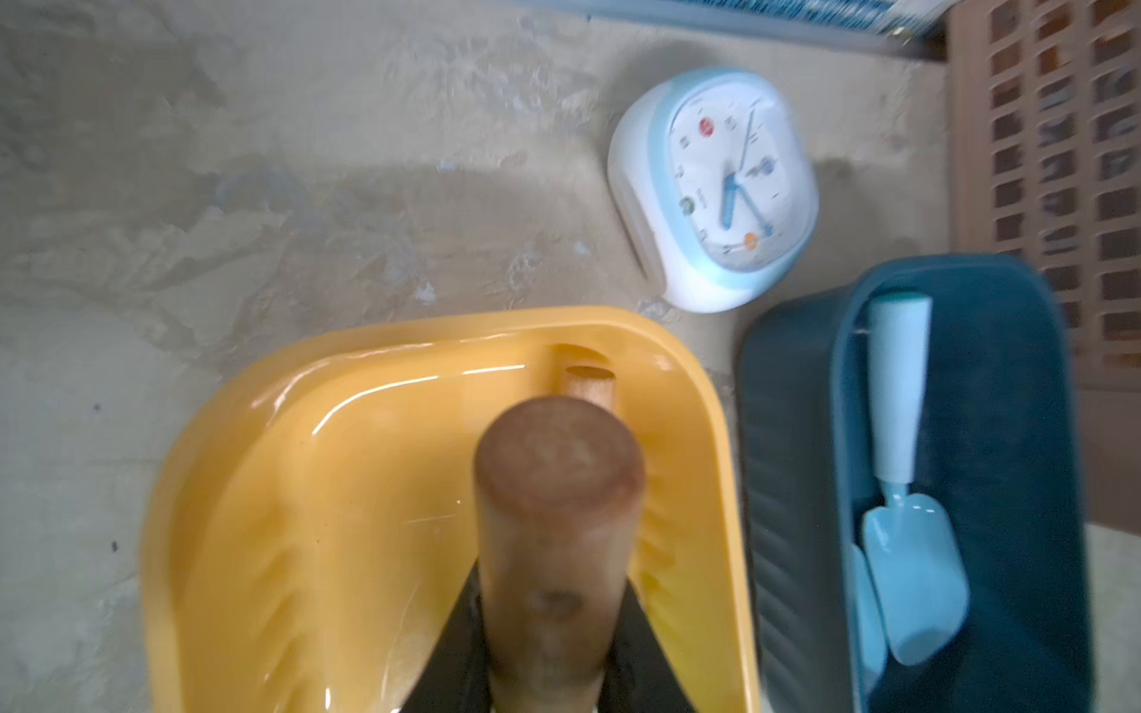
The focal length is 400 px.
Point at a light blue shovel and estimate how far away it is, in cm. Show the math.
Pixel: (909, 538)
Edge pixels: (881, 296), (927, 658)
Span in the image = sqrt((927 - 881)^2 + (658 - 296)^2) = 365 px
Physical span: about 19.8 cm
Depth = focal length * physical span / span in the image = 400 * 19.8 / 365 = 21.7 cm
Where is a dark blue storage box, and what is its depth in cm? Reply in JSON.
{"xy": [996, 464], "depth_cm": 22.4}
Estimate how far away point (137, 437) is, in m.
0.139
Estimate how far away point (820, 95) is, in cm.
23.3
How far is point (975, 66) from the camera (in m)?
0.265
